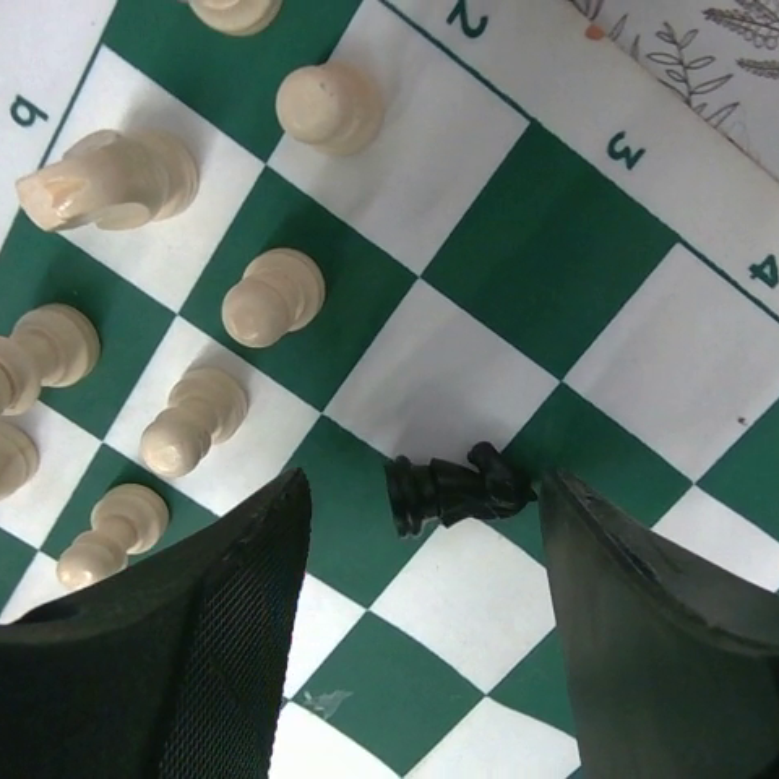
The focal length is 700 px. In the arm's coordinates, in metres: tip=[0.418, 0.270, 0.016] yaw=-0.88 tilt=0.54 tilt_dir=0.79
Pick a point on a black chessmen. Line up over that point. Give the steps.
Black chessmen: pixel (440, 490)
Where the gripper would land: (427, 479)
Error right in the picture ≈ 0.003 m
Error up in the picture ≈ -0.003 m
Picture right, in the arm's axes = (cos(yaw), sin(yaw)) = (cos(-0.88), sin(-0.88)) = (0.637, -0.771)
Picture up, in the arm's axes = (-sin(yaw), cos(yaw)) = (0.771, 0.637)
Move = error right × picture right + error up × picture up = 0.003 × (0.637, -0.771) + (-0.003) × (0.771, 0.637) = (0.000, -0.004) m
Target = tip + move = (0.418, 0.270) + (0.000, -0.004) = (0.418, 0.266) m
Length of the move = √(0.000² + (-0.004)²) = 0.004 m
Lined up already (within 0.02 m)? 0.004 < 0.02, so yes
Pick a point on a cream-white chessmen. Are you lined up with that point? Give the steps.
Cream-white chessmen: pixel (120, 182)
Where the gripper would land: (427, 479)
Error right in the picture ≈ -0.046 m
Error up in the picture ≈ 0.062 m
Picture right, in the arm's axes = (cos(yaw), sin(yaw)) = (cos(-0.88), sin(-0.88)) = (0.637, -0.771)
Picture up, in the arm's axes = (-sin(yaw), cos(yaw)) = (0.771, 0.637)
Move = error right × picture right + error up × picture up = -0.046 × (0.637, -0.771) + 0.062 × (0.771, 0.637) = (0.019, 0.075) m
Target = tip + move = (0.418, 0.270) + (0.019, 0.075) = (0.437, 0.345) m
Length of the move = √(0.019² + 0.075²) = 0.077 m
Lined up (within 0.02 m)? 0.077 ≥ 0.02, so no
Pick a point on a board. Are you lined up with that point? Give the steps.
Board: pixel (602, 312)
Where the gripper would land: (427, 479)
Error right in the picture ≈ 0.036 m
Error up in the picture ≈ 0.035 m
Picture right, in the arm's axes = (cos(yaw), sin(yaw)) = (cos(-0.88), sin(-0.88)) = (0.637, -0.771)
Picture up, in the arm's axes = (-sin(yaw), cos(yaw)) = (0.771, 0.637)
Move = error right × picture right + error up × picture up = 0.036 × (0.637, -0.771) + 0.035 × (0.771, 0.637) = (0.050, -0.005) m
Target = tip + move = (0.418, 0.270) + (0.050, -0.005) = (0.468, 0.265) m
Length of the move = √(0.050² + (-0.005)²) = 0.050 m
Lined up (within 0.02 m)? 0.050 ≥ 0.02, so no
